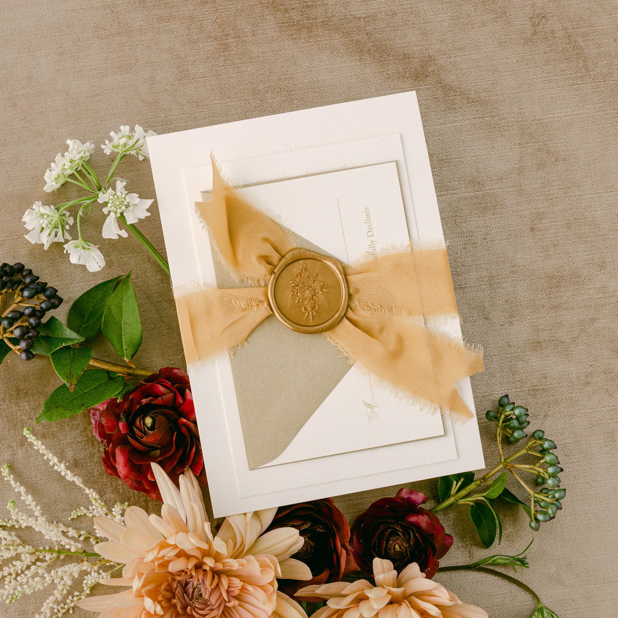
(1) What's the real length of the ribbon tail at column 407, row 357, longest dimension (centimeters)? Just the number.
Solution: 7.4
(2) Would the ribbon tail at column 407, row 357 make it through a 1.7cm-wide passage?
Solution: nope
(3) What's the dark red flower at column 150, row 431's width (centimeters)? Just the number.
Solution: 6.0
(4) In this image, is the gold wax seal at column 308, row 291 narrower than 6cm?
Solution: yep
